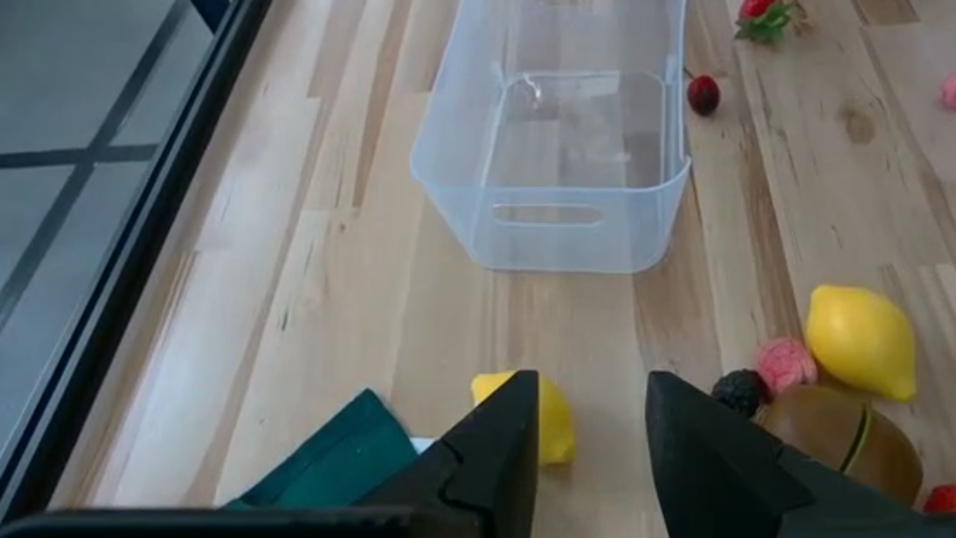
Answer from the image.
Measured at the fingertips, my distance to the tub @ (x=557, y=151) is thirty centimetres.
